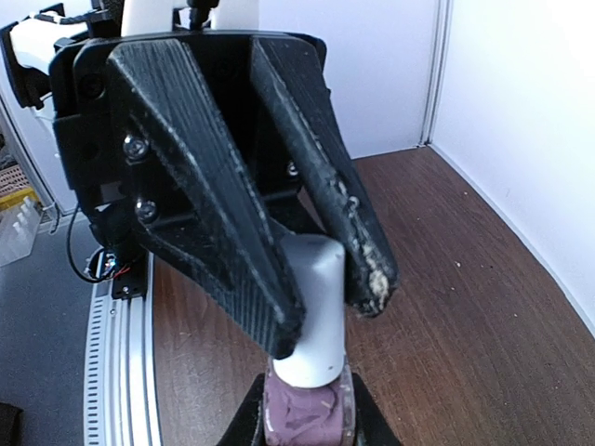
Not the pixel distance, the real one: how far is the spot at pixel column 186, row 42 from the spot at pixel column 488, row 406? approx. 0.493 m
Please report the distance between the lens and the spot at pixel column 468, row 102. approx. 0.639 m
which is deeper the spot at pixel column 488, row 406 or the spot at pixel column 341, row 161 the spot at pixel column 488, row 406
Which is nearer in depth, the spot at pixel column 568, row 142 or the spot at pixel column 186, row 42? the spot at pixel column 186, row 42
